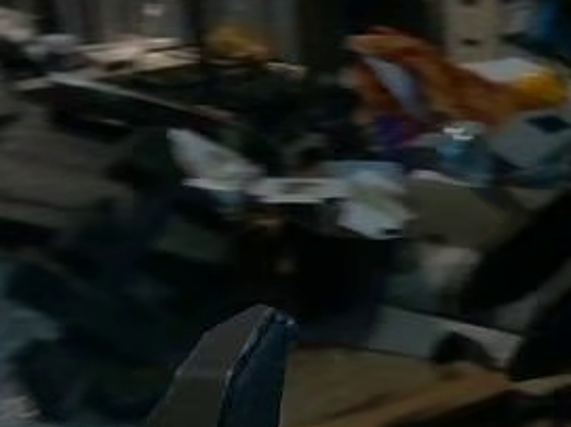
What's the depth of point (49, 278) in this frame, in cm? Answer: It's roughly 35.8 centimetres from the lens.
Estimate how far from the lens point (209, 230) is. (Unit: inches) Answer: About 18.9 inches.
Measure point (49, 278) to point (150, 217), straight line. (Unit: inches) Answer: Straight line: 2.4 inches.
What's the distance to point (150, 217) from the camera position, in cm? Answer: I'd estimate 40.5 centimetres.
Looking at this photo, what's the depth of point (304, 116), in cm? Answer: It's roughly 68.3 centimetres from the lens.
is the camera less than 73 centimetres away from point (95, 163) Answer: yes
